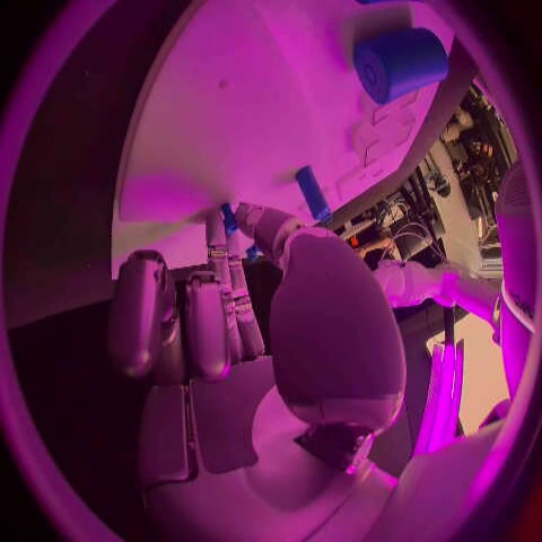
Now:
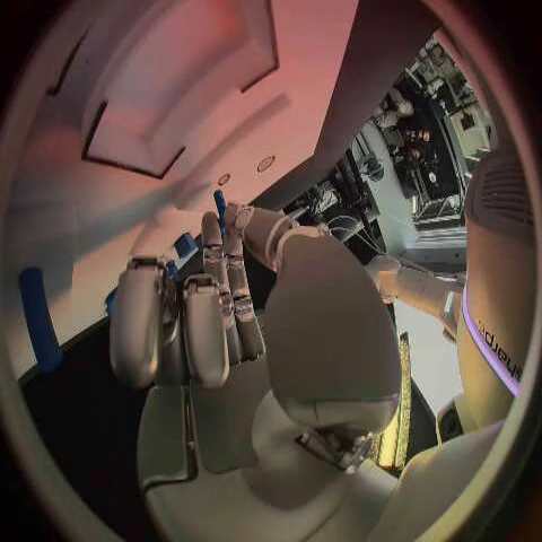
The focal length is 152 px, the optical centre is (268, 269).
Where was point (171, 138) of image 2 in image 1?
[375, 153]
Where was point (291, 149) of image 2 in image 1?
[389, 165]
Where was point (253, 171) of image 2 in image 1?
[371, 175]
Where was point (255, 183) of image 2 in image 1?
[366, 184]
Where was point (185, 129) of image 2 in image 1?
[378, 152]
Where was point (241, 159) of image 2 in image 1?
[372, 167]
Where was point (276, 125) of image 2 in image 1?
[390, 153]
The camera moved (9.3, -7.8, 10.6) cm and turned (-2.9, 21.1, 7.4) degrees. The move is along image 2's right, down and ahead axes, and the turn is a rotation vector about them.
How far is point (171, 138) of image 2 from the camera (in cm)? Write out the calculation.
Match in image 1: (375, 153)
Lens distortion: too large to triangulate
Estimated depth: about 4.6 cm
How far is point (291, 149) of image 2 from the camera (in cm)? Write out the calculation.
Match in image 1: (389, 165)
Lens distortion: too large to triangulate
Estimated depth: about 16.4 cm
